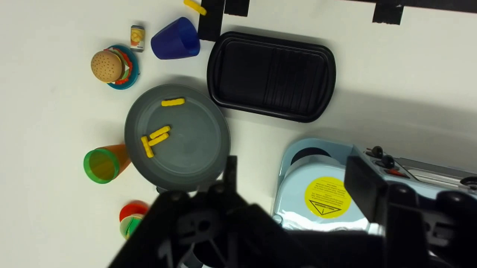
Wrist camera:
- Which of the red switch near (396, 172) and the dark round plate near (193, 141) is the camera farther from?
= dark round plate
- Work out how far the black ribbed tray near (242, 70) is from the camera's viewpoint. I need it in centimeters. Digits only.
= 57.6
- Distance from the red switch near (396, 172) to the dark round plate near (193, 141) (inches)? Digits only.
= 16.4
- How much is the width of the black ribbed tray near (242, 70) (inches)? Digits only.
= 6.1
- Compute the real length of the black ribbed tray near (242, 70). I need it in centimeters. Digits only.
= 26.3
